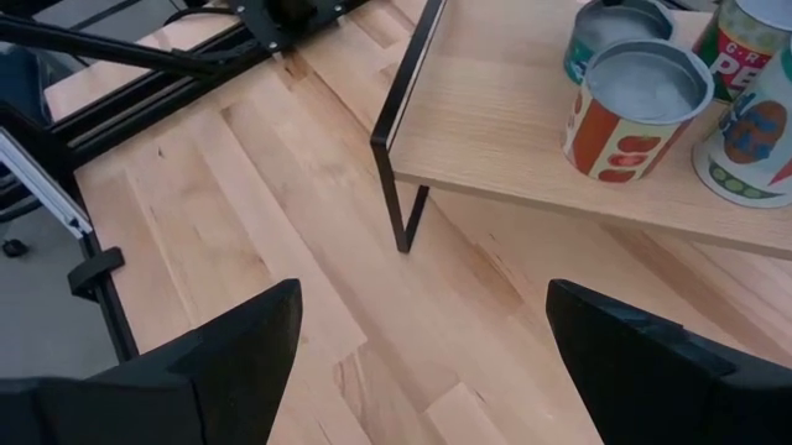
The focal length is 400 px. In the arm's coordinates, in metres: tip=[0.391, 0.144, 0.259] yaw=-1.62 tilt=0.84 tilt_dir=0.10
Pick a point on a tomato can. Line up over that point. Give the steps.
Tomato can: at (746, 35)
Where the gripper would land: (455, 384)
Offset right in the image: about 0.186 m
Offset up in the image: about 0.174 m
Image right, in the arm's axes = (cos(yaw), sin(yaw)) = (cos(-1.62), sin(-1.62)) = (-0.049, -0.999)
Image up, in the arm's axes = (-sin(yaw), cos(yaw)) = (0.999, -0.049)
Move = offset right * image right + offset up * image up = 0.186 * (-0.049, -0.999) + 0.174 * (0.999, -0.049) = (0.165, -0.194) m
Target = tip + move = (0.391, 0.144) + (0.165, -0.194) = (0.556, -0.050) m
Length of the move = sqrt(0.165^2 + (-0.194)^2) = 0.255 m
Already lined up (within 0.02 m)? 0.255 >= 0.02, so no
